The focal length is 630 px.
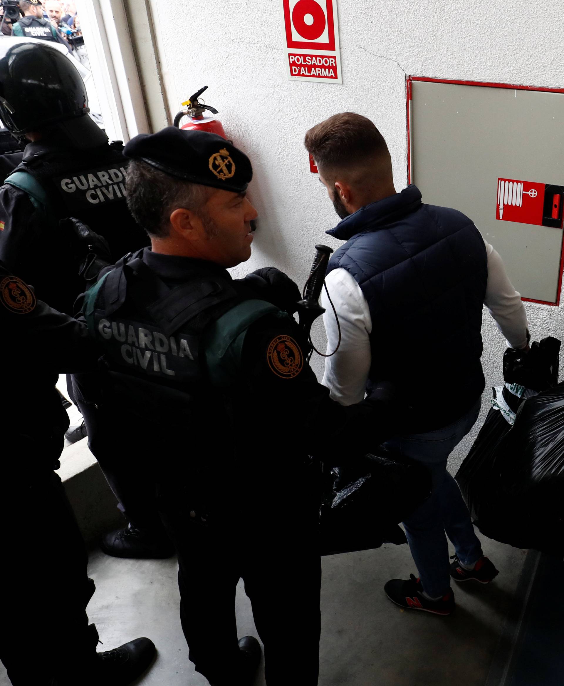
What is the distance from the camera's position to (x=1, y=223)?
1.88 m

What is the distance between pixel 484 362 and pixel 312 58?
1.23m

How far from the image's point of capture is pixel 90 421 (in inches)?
84.0

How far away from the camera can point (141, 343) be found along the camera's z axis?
53.1 inches

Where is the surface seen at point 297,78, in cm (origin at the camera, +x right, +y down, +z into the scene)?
(6, -96, 229)

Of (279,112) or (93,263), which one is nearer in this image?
(93,263)

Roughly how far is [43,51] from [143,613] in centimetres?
187

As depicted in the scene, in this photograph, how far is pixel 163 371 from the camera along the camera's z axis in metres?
1.33

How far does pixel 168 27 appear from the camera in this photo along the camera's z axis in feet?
8.55

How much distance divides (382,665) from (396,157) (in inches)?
64.8

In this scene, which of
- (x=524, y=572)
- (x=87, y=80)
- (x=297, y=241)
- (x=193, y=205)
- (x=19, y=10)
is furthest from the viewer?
(x=19, y=10)

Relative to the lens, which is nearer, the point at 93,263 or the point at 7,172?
the point at 93,263

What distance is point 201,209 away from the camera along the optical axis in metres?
1.30

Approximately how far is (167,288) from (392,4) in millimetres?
1237

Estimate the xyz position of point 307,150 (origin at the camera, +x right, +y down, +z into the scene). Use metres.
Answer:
(0.07, -0.49, 1.59)

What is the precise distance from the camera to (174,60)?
105 inches

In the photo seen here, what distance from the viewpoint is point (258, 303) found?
1.28 metres

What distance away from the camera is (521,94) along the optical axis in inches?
70.4

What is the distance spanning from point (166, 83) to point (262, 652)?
7.62 feet

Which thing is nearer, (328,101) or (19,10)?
(328,101)

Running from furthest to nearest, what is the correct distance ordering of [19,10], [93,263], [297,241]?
[19,10]
[297,241]
[93,263]

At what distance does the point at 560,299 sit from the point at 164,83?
1.91 metres

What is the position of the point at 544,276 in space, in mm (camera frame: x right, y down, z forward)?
(835, -213, 1997)
